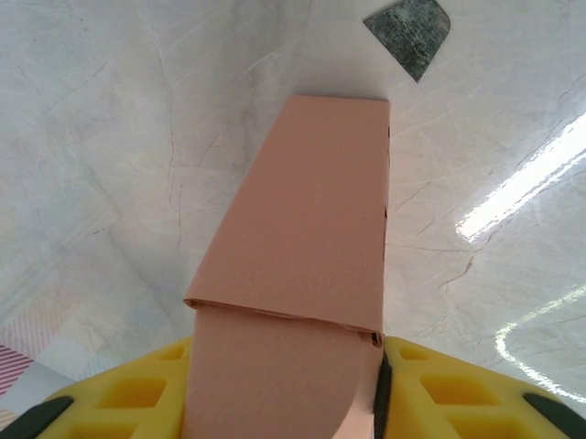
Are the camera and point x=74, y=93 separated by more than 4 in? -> yes
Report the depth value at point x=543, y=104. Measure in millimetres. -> 122 mm
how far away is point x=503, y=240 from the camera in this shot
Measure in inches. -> 6.4 in
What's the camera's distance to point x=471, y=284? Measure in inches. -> 7.4 in
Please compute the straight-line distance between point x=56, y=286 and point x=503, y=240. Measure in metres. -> 0.404 m
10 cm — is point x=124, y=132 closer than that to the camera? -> no
